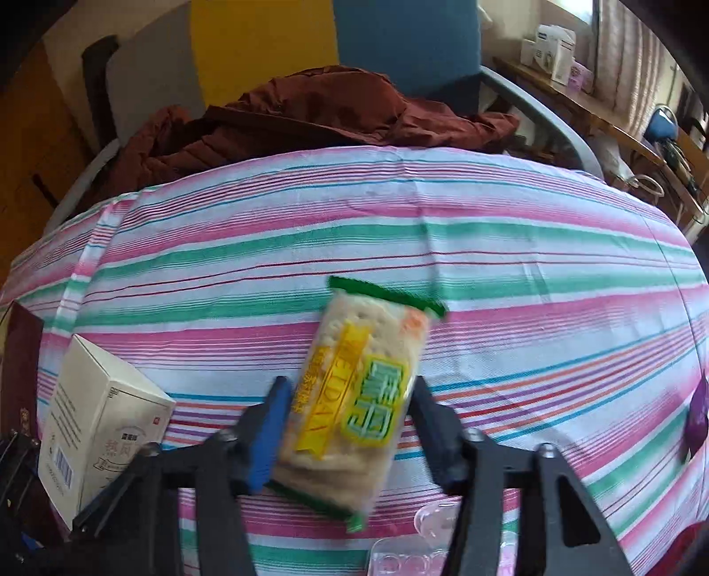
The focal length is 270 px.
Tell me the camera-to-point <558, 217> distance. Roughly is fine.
About 17 cm

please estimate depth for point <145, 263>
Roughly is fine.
About 17 cm

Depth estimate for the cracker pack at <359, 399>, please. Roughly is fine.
About 11 cm

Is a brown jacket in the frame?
Yes

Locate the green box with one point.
Not in view

